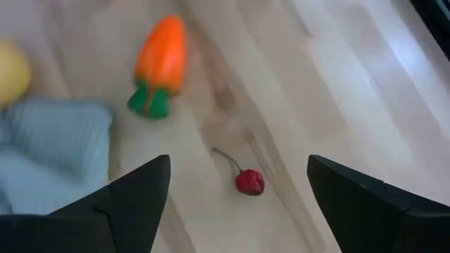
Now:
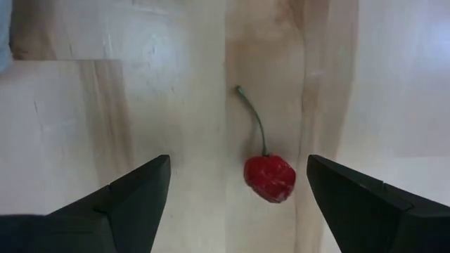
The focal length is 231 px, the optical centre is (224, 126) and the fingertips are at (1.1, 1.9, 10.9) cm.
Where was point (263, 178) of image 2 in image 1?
[246, 184]
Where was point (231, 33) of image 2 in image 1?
[199, 126]
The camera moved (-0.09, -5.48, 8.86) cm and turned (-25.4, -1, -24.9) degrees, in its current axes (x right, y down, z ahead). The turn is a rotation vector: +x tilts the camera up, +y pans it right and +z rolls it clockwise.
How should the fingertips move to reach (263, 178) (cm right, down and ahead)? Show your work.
Match in image 1: (246, 184)
Lens distortion: small
Corrected for the turn = (246, 184) rotated by (25.4, 1, 24.9) degrees = (246, 88)
Shift in y = 88 - 178 = -90 px
Pixels from centre = 88 - 126 = -38 px
Depth = (focal length * move down - pixels from centre * move ahead) / shift = (231 * (-5.48) - (-38) * 8.86) / (-90) = (-1265.88 - (-336.68)) / (-90) = -929.2 / (-90) = 10.3 cm
Right of the camera = (x - centre x) * depth / focal length = (263 - 224) * 10.3 / 231 = 1.7 cm
Down from the camera = (y - centre y) * depth / focal length = (178 - 126) * 10.3 / 231 = 2.3 cm
Offset = (right, down, depth) - fingertips = (1.7, 2.3, 10.3) - (1.1, 1.9, 10.9) = (0.6, 0.4, -0.6) cm
Is that point where the fingertips would close? yes
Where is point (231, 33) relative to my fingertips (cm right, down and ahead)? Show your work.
Match in image 1: (199, 126)
Lens distortion: small, but there's too little parallax to triangulate reliably
Estimated depth ≈ 9.7 cm
Right of the camera = (x - centre x) * depth / focal length = (231 - 224) * 9.7 / 231 = 0.3 cm
Down from the camera = (y - centre y) * depth / focal length = (33 - 126) * 9.7 / 231 = -3.9 cm
Offset = (right, down, depth) - fingertips = (0.3, -3.9, 9.7) - (1.1, 1.9, 10.9) = (-0.8, -5.8, -1.2) cm
Is that point where the fingertips would close? no
